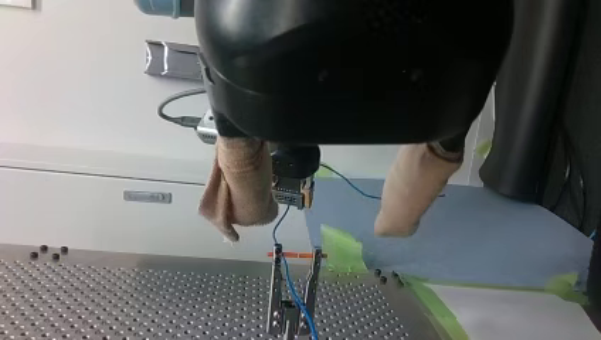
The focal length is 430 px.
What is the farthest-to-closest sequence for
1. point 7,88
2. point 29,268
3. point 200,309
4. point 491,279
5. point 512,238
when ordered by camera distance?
point 7,88
point 512,238
point 491,279
point 29,268
point 200,309

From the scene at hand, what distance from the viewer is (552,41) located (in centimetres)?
108.0

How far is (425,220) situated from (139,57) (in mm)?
928

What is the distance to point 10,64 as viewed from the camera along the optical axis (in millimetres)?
1198

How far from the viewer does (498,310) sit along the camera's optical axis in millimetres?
647

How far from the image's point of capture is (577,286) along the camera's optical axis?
0.76m

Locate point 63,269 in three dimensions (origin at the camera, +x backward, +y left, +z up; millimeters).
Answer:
(-597, 335, -120)

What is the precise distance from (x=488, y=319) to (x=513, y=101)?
78.1 cm

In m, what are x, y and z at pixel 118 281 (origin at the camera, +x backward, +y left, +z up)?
(-0.585, 0.253, -0.132)

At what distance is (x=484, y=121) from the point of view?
1425 millimetres

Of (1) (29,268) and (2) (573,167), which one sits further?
(2) (573,167)

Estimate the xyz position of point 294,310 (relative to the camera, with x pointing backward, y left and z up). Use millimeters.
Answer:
(-302, 8, -89)

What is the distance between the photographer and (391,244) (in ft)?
2.89

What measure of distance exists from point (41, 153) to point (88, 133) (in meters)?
0.14

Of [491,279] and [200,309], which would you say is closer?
[200,309]

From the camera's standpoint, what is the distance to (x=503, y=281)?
784 mm

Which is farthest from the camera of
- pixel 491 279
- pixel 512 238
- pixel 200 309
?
pixel 512 238

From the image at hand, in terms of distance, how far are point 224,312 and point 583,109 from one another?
99.8 centimetres

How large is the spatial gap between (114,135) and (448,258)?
1.00 metres

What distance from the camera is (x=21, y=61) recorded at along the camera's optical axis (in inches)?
47.34

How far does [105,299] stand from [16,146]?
3.003 feet

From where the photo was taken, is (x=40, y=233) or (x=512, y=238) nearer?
(x=512, y=238)

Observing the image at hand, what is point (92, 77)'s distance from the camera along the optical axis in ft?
4.10
